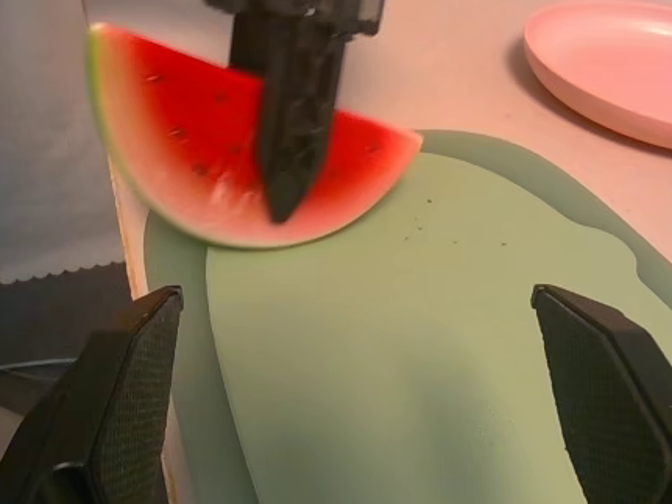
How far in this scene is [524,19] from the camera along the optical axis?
49.2 centimetres

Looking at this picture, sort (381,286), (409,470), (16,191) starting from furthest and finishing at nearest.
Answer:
(16,191) > (381,286) > (409,470)

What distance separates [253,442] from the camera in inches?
7.72

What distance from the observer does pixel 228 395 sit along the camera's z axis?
208 mm

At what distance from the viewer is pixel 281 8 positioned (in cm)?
22.0

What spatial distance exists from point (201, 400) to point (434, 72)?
0.288 metres

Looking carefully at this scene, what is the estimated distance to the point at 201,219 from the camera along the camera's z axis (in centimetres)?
25.1

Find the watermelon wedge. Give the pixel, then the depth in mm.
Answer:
[187,149], 245 mm

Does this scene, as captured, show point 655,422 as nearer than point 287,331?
Yes

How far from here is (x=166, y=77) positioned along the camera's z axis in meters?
0.233

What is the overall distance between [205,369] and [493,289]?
12.4cm

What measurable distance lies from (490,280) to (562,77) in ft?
0.544

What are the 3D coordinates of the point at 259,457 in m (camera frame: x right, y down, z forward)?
(-0.024, 0.065, 0.192)

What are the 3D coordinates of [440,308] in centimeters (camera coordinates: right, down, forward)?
(4.2, 2.3, 25.1)

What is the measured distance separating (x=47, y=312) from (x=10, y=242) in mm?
159

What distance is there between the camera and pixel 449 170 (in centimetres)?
32.5

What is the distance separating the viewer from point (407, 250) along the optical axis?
0.274 m

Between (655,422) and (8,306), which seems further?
(8,306)
